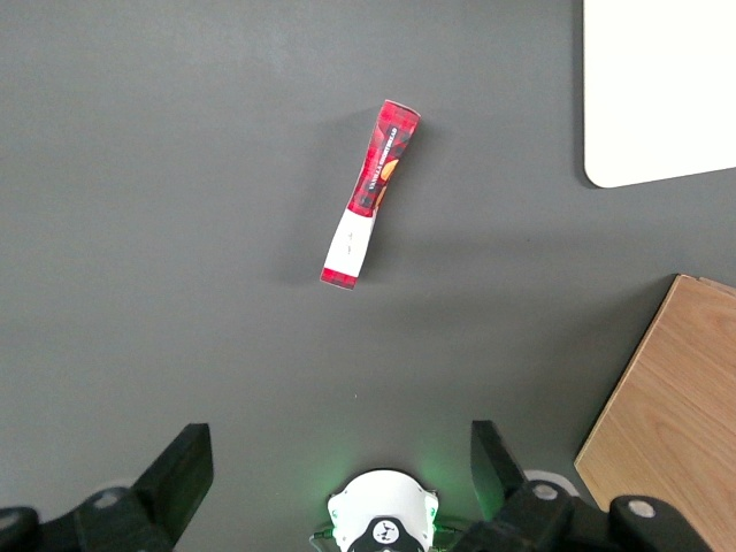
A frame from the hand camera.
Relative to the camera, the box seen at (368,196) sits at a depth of 54.1 cm.
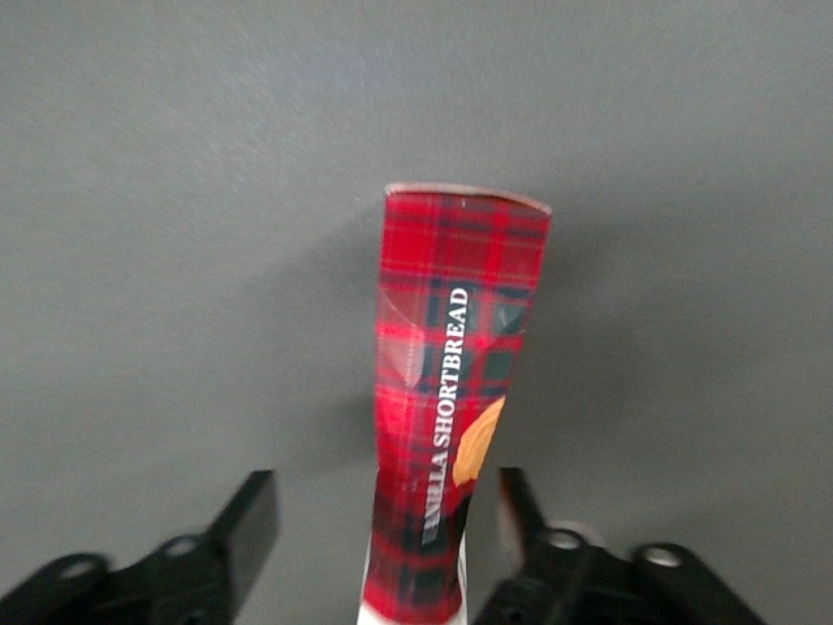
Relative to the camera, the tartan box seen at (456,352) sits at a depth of 12.6 cm.
